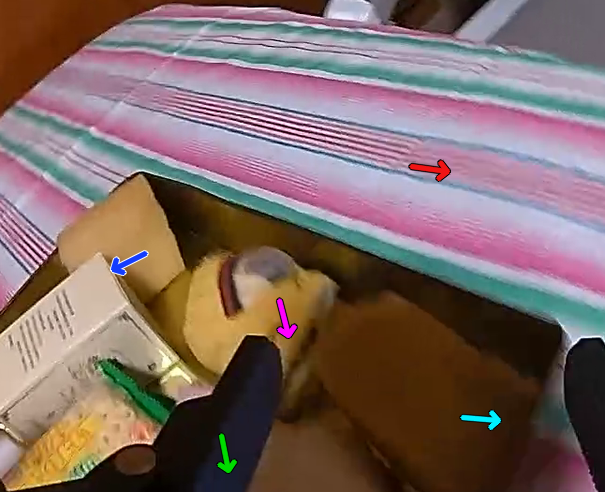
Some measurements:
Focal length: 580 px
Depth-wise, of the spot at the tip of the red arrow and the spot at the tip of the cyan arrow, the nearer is the spot at the tip of the cyan arrow.
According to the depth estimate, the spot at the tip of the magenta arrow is 9.4 in from the camera.
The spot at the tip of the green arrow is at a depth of 3.5 in.
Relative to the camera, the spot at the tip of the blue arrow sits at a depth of 11.8 in.
